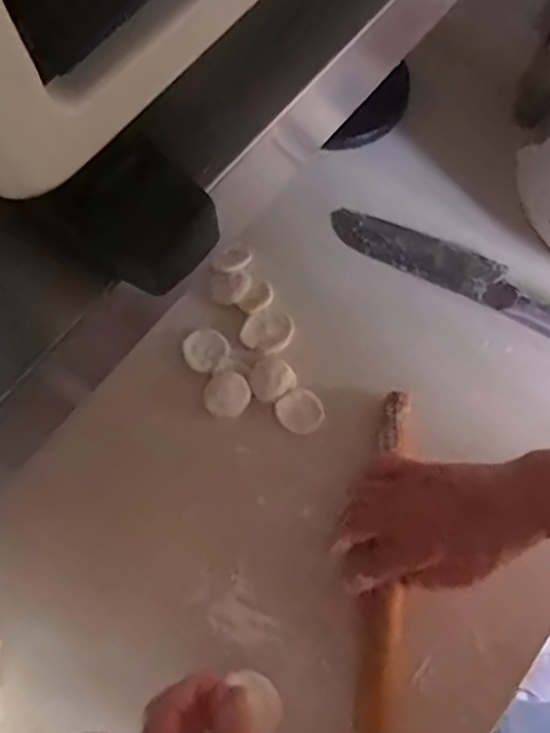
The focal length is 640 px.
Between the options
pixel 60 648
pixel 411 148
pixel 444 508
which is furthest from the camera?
pixel 411 148

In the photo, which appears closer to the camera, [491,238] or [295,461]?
[295,461]

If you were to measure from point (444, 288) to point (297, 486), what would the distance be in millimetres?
219

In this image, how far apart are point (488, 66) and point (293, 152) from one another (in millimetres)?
217

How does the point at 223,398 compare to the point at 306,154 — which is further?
the point at 306,154

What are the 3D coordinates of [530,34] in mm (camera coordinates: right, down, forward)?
(242, -315, 595)

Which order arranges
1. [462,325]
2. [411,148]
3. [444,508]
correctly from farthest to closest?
1. [411,148]
2. [462,325]
3. [444,508]

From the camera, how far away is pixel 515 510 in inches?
17.07

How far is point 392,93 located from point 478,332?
0.904 feet

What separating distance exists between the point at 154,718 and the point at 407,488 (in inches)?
8.48

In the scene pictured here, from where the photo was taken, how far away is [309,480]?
1.730ft

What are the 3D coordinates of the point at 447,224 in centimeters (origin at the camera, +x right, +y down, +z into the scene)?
(16.4, -13.5, 60.2)

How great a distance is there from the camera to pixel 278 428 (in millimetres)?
534

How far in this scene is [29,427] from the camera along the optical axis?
54.5 cm

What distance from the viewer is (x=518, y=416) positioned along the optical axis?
0.56 m

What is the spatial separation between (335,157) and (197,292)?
7.52 inches

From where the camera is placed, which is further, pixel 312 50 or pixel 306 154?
pixel 306 154

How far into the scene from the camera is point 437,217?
0.60 m

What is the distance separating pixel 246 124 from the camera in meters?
0.57

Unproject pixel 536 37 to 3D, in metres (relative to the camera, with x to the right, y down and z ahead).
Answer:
(0.249, -0.313, 0.596)

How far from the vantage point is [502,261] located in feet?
1.90

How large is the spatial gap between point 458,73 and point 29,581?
61.4 centimetres

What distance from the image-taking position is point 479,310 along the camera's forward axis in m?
0.57
